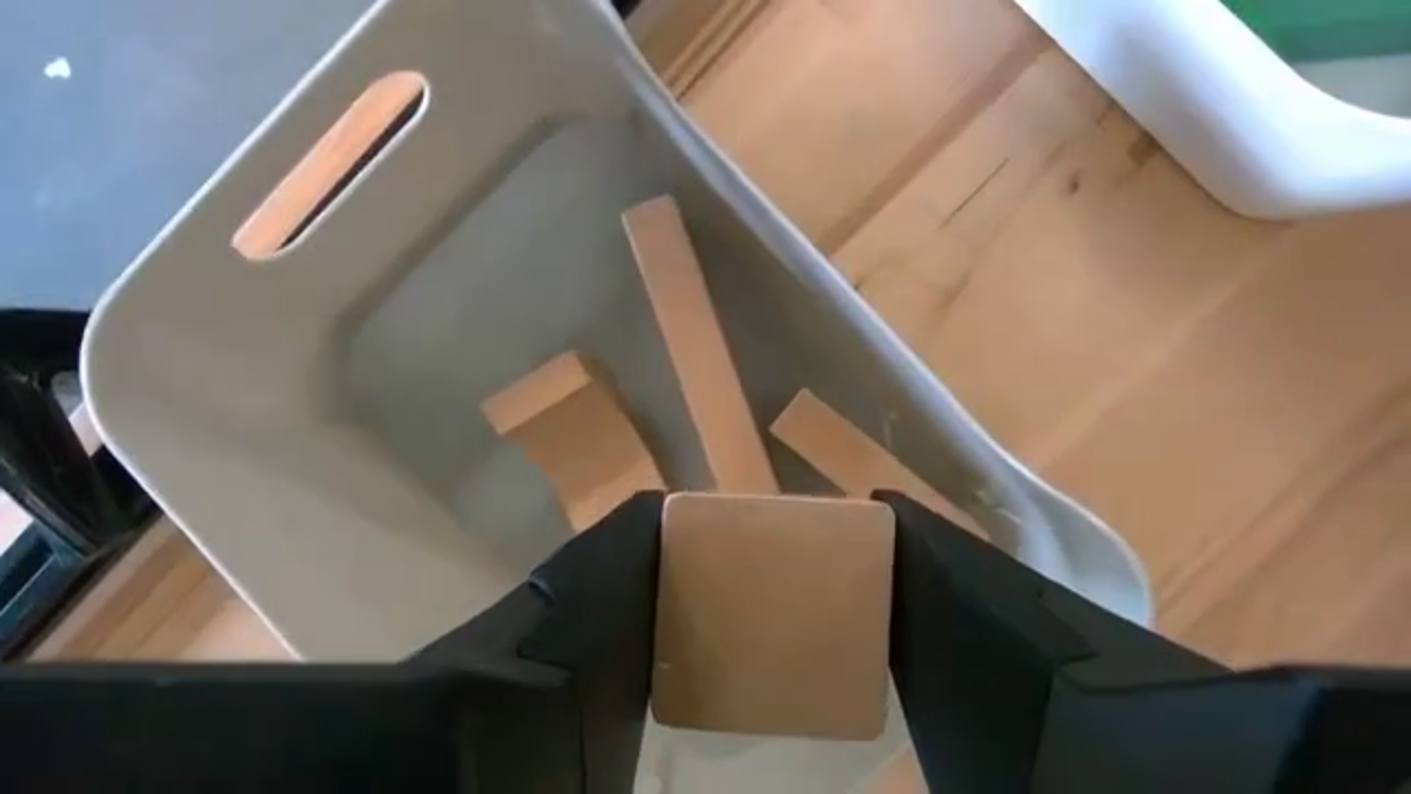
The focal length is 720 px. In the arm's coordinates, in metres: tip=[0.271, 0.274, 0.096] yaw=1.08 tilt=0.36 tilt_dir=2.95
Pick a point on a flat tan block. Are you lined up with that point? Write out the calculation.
Flat tan block: at (770, 612)
Spot straight below the gripper: (776, 528)
Offset right in the image ≈ 0.000 m
Offset up in the image ≈ -0.007 m
Image right, in the arm's axes = (cos(yaw), sin(yaw)) = (cos(1.08), sin(1.08)) = (0.471, 0.882)
Image up, in the arm's axes = (-sin(yaw), cos(yaw)) = (-0.882, 0.471)
Move = offset right * image right + offset up * image up = 0.000 * (0.471, 0.882) + (-0.007) * (-0.882, 0.471) = (0.006, -0.003) m
Goal = tip + move = (0.271, 0.274) + (0.006, -0.003) = (0.277, 0.271) m
Distance to move = sqrt(0.006^2 + (-0.003)^2) = 0.007 m
Lined up (within 0.02 m)? 0.007 < 0.02, so yes
